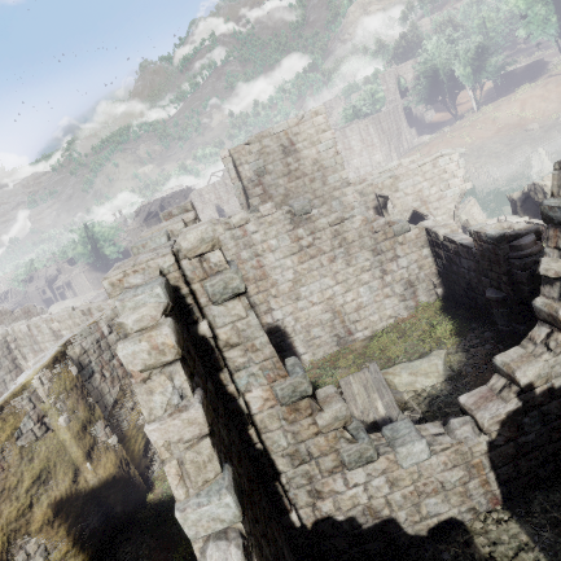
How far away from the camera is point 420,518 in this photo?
9.33 m

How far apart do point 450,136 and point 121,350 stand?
52.5m

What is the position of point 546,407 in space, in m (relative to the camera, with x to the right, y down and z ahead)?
(5.41, 2.59, 9.21)

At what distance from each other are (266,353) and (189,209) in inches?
370

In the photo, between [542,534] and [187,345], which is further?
[542,534]

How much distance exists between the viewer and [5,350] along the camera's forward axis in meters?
20.6

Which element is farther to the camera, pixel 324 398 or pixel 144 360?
pixel 324 398

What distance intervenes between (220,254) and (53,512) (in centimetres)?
1029

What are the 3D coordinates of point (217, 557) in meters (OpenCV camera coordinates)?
(-0.77, 3.25, 4.95)

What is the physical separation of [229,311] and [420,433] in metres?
4.83

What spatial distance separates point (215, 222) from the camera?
1624cm

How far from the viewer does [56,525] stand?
11.9 m

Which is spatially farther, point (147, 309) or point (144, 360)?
point (147, 309)

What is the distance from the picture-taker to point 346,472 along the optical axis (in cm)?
876

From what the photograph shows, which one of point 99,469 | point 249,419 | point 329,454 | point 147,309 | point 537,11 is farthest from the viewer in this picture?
point 537,11

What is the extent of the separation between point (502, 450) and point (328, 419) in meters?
3.84

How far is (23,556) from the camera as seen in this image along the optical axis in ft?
36.4

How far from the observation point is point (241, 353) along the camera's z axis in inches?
308

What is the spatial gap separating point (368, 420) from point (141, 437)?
8.38 meters

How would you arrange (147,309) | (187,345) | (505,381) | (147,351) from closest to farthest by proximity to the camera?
(147,351), (147,309), (187,345), (505,381)

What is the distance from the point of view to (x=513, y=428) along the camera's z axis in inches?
362

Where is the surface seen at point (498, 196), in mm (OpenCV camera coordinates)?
(17358, -6890, 35027)

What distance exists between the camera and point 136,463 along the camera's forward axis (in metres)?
15.0
